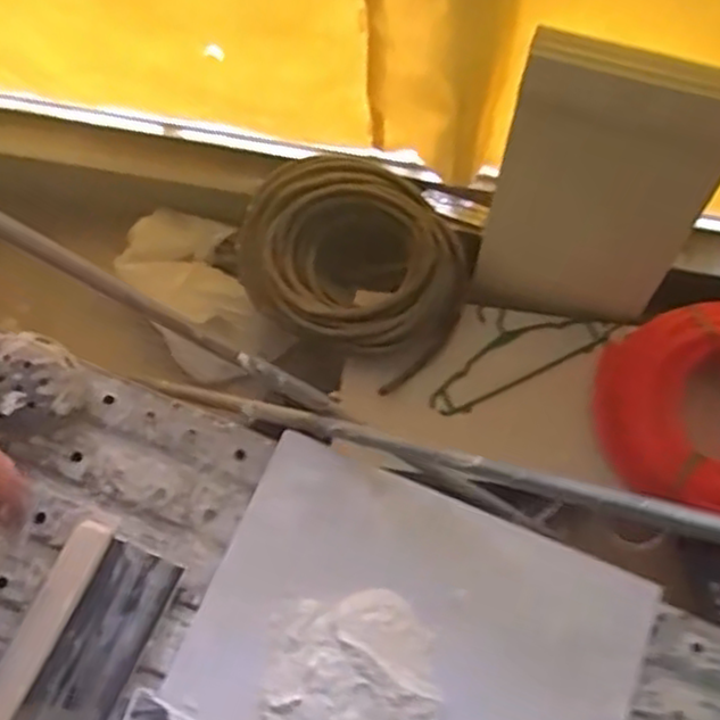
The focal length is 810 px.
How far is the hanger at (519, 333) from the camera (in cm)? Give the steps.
Endpoints: (434, 411), (612, 324)
True size ≈ 40.8 cm
Apparent size = sqrt((612 - 434)^2 + (411 - 324)^2) = 198 px
Distance from the camera = focal length * true size / apparent size = 810 * 40.8 / 198 = 166.9 cm
